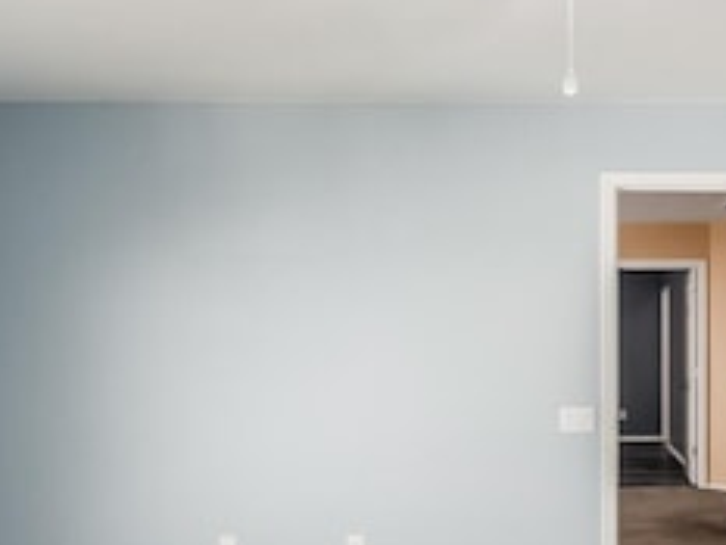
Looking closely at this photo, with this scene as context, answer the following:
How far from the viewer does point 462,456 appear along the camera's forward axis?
175 inches

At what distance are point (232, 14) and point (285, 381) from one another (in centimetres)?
181

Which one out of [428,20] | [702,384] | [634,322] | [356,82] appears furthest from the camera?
[634,322]

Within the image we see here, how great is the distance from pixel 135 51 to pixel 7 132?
1269 mm

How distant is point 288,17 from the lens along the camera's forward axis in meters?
3.50

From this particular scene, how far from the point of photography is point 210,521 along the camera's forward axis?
4644 mm

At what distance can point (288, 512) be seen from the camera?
4.57 m

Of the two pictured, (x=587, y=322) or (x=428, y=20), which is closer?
(x=428, y=20)

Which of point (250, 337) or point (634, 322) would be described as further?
point (634, 322)

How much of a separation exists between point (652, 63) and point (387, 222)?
58.1 inches

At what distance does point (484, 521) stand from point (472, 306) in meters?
1.02

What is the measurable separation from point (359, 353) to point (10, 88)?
1.94 meters

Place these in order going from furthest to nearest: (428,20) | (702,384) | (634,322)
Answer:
(634,322), (702,384), (428,20)

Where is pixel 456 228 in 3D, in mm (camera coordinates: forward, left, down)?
(4518, -466, -204)

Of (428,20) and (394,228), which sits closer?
(428,20)

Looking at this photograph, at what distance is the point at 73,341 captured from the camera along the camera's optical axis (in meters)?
4.86

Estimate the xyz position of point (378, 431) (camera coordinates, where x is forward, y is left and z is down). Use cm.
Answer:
(453, -10, 76)

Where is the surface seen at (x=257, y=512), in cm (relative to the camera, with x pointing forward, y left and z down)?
(461, 47, 114)

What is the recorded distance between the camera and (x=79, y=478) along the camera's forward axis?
4.80 meters

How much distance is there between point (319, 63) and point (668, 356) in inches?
328

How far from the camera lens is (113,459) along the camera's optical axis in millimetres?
4770

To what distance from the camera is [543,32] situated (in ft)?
11.4

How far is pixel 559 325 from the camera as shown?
4382 mm
